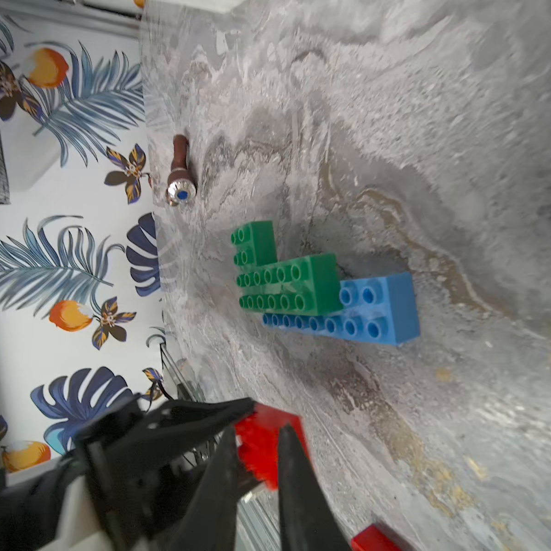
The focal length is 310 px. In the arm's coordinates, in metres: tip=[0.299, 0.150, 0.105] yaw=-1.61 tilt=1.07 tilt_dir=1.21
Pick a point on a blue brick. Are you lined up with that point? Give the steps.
Blue brick: pixel (379, 314)
Spot straight below the gripper: (450, 365)
Offset right in the image ≈ -0.026 m
Offset up in the image ≈ 0.019 m
Image right, in the arm's axes = (cos(yaw), sin(yaw)) = (cos(-1.61), sin(-1.61)) = (-0.039, -0.999)
Image up, in the arm's axes = (-sin(yaw), cos(yaw)) = (0.999, -0.039)
Move = offset right × image right + offset up × image up = -0.026 × (-0.039, -0.999) + 0.019 × (0.999, -0.039) = (0.020, 0.025) m
New position = tip + move = (0.299, 0.150) + (0.020, 0.025) = (0.319, 0.175) m
Distance to move = √(0.020² + 0.025²) = 0.032 m
Lined up (within 0.02 m)? 0.032 ≥ 0.02, so no
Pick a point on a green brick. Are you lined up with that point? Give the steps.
Green brick: pixel (296, 285)
Spot straight below the gripper: (450, 365)
Offset right in the image ≈ -0.070 m
Offset up in the image ≈ 0.025 m
Image right, in the arm's axes = (cos(yaw), sin(yaw)) = (cos(-1.61), sin(-1.61)) = (-0.039, -0.999)
Image up, in the arm's axes = (-sin(yaw), cos(yaw)) = (0.999, -0.039)
Move = offset right × image right + offset up × image up = -0.070 × (-0.039, -0.999) + 0.025 × (0.999, -0.039) = (0.028, 0.069) m
New position = tip + move = (0.299, 0.150) + (0.028, 0.069) = (0.327, 0.219) m
Distance to move = √(0.028² + 0.069²) = 0.074 m
Lined up (within 0.02 m)? 0.074 ≥ 0.02, so no
